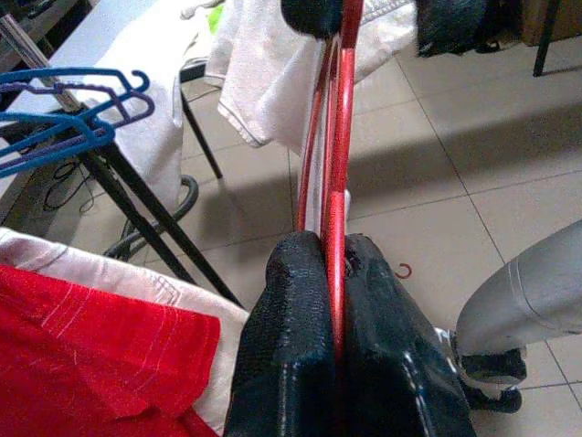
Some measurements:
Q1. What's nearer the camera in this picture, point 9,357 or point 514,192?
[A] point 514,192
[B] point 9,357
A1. [B]

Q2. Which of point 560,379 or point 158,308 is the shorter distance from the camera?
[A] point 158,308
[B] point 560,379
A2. [A]

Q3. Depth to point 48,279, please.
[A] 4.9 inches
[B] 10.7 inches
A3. [B]

